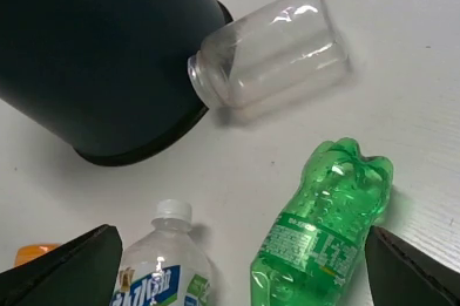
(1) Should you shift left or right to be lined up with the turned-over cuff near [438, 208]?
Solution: not found
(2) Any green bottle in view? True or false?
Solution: true
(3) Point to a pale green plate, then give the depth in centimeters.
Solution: can't see any pale green plate
